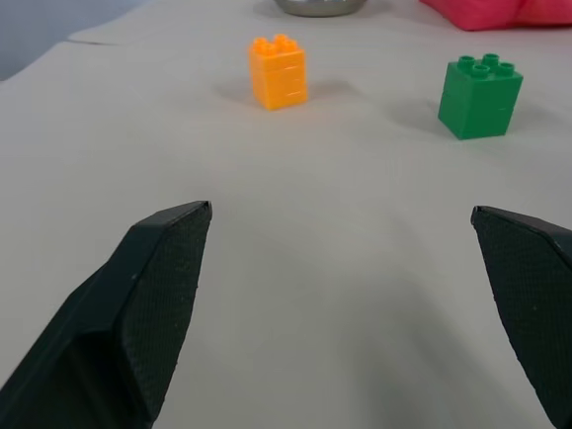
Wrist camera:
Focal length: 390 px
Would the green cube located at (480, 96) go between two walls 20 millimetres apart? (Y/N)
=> N
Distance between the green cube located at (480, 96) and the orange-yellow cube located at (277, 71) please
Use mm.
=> 132 millimetres
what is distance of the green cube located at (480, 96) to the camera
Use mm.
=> 222 millimetres
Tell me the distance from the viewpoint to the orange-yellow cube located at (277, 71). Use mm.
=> 267 millimetres
